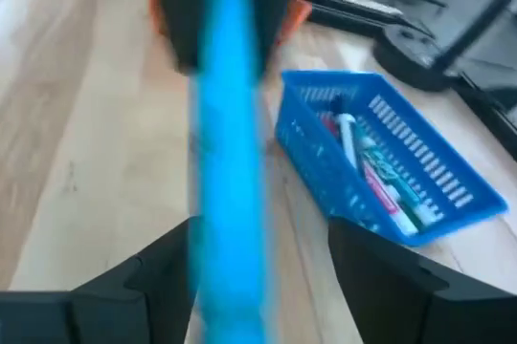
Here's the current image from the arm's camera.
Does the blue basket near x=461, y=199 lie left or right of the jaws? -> The blue basket near x=461, y=199? right.
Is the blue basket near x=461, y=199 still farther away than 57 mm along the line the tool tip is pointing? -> Yep
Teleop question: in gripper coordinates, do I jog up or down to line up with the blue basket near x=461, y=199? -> Move the gripper down.
